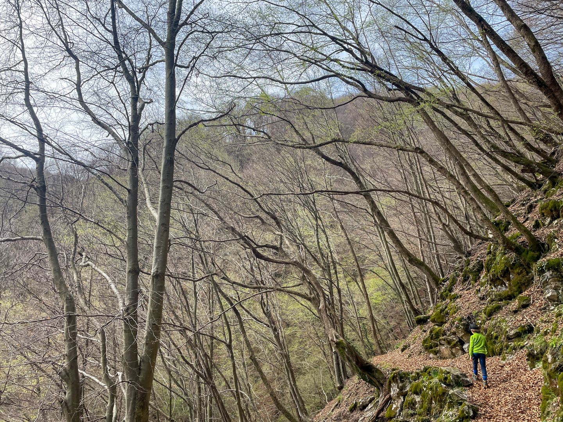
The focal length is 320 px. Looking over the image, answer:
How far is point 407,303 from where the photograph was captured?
10.0 meters

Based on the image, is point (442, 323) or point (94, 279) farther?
point (94, 279)

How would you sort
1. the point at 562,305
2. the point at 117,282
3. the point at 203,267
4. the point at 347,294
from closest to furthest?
1. the point at 562,305
2. the point at 117,282
3. the point at 203,267
4. the point at 347,294

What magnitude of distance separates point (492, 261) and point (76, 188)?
9.14 meters

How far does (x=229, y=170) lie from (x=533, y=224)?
8.70 metres

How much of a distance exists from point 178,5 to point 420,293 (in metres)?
15.5

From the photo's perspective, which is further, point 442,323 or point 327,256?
point 327,256

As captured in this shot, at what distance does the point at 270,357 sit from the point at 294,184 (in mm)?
7611

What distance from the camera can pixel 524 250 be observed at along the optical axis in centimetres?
548

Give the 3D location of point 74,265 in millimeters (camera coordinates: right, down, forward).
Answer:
(-4015, 1050, 6223)

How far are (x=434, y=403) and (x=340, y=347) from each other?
1462 millimetres

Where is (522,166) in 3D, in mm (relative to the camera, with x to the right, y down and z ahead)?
(5603, -1039, 7445)

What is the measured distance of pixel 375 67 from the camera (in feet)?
19.5

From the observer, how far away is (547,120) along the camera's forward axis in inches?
309

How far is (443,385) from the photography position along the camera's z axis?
172 inches

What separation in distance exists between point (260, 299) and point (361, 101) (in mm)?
8557

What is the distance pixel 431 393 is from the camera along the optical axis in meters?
4.40

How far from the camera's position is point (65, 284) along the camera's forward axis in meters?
4.99

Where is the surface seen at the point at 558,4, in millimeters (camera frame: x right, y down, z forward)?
(5609, -4184, 6496)

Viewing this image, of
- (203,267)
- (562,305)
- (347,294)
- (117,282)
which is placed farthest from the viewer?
(347,294)

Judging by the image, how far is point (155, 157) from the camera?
7758 mm

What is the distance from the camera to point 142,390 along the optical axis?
3.49 meters

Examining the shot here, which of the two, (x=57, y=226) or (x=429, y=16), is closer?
(x=429, y=16)
